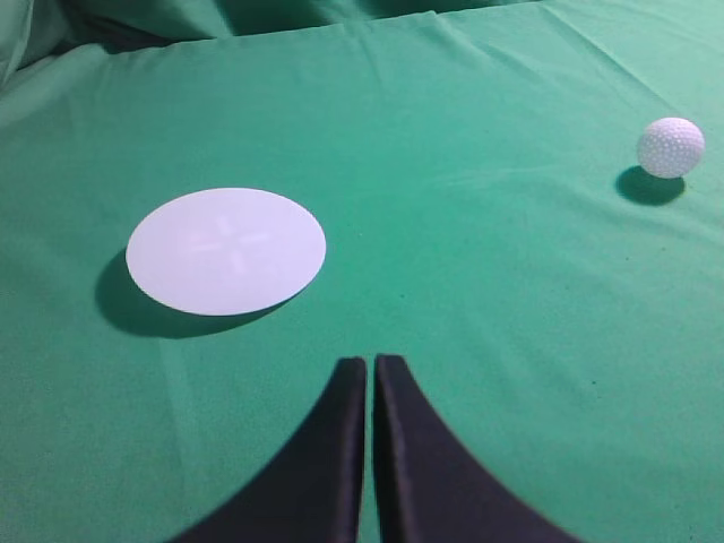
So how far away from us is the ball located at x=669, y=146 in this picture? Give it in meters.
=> ~0.355 m.
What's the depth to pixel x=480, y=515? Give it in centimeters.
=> ~6.5 cm.
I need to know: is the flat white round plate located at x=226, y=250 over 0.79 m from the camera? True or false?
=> False.
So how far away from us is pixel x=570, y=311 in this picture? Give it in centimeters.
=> ~29.4 cm.
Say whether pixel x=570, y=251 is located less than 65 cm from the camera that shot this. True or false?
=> True.
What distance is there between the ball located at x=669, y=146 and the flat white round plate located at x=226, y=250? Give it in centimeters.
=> ~28.4 cm.
